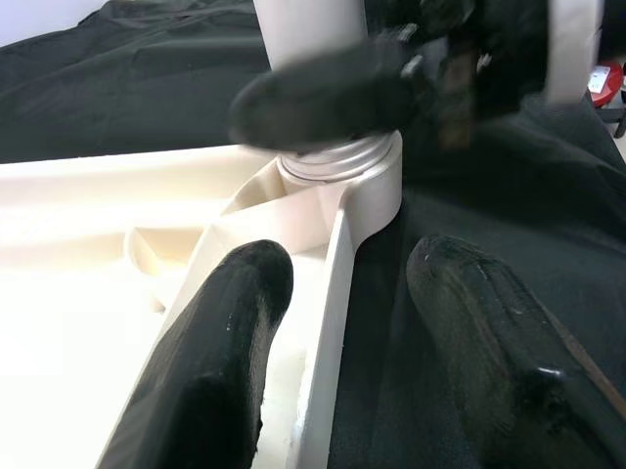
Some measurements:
Can you tell if the spot at <558, 269> is more than 80 millimetres away from the camera? Return a boolean. Answer: True
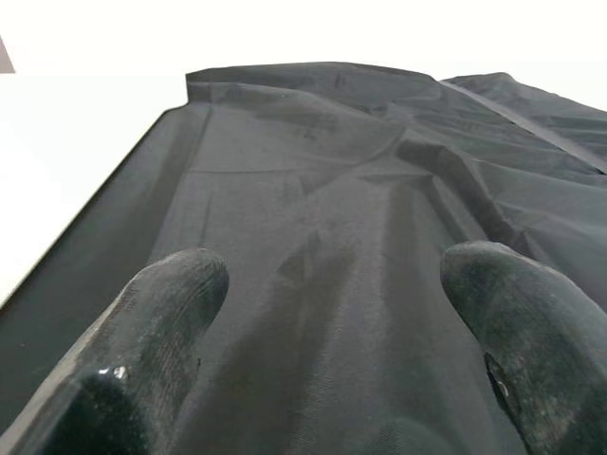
Can you tell if the spot at <413, 421> is more than 300 millimetres away from the camera? Return a boolean. Answer: False
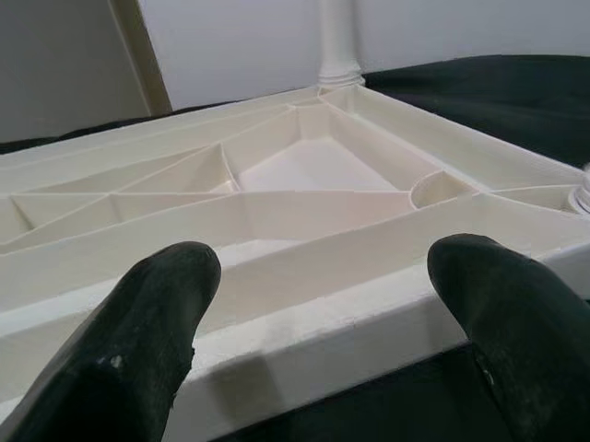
Can you tell if the spot at <260, 118> is more than 300 millimetres away from the camera? Return a boolean. Answer: True
